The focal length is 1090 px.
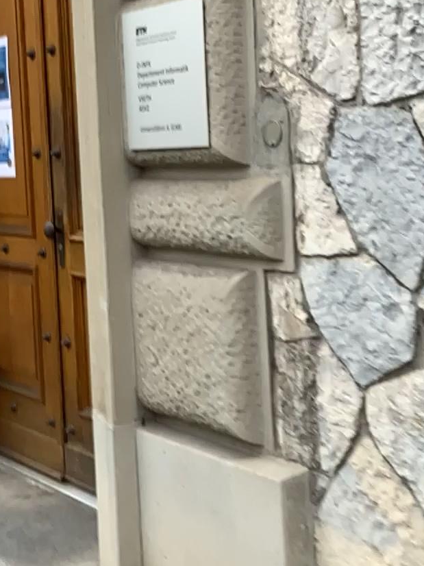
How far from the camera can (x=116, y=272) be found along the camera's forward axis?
10.8 feet

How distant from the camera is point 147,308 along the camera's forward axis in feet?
10.6

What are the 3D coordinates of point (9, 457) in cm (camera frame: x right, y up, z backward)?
(-90, -77, -489)

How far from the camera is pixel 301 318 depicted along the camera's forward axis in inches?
110

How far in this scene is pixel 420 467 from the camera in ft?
8.35

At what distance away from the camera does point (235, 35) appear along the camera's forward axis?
2.83 meters

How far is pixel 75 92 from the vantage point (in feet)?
10.6

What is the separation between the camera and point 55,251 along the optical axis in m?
4.30

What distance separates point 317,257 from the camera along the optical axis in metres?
2.72

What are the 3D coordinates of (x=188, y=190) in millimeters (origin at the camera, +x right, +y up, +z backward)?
(-64, 257, -3022)

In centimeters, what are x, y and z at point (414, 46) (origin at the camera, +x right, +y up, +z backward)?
(44, 52, -240)

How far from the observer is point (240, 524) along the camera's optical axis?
2970 mm
